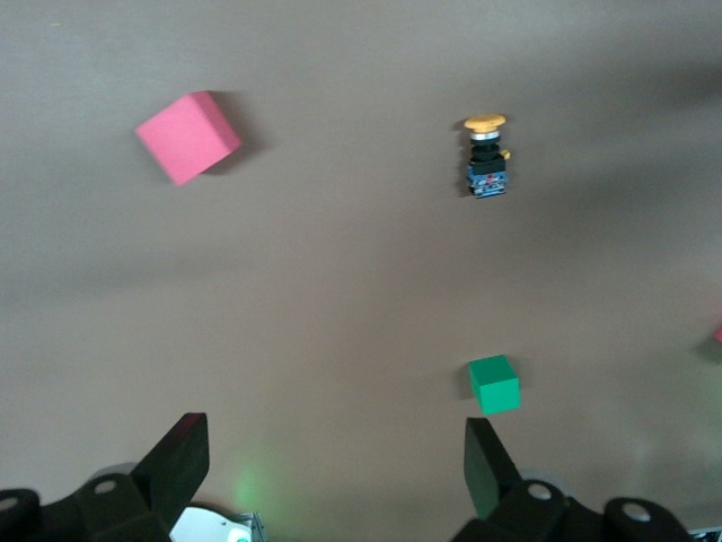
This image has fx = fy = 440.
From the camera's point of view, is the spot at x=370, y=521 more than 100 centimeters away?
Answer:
No.
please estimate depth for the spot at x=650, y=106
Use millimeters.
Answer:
458 millimeters.
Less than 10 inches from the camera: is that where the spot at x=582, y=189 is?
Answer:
No.
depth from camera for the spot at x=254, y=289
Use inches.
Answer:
20.3 inches.
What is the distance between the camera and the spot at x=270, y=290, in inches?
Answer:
20.4 inches.
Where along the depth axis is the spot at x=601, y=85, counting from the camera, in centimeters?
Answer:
44.6 centimeters.
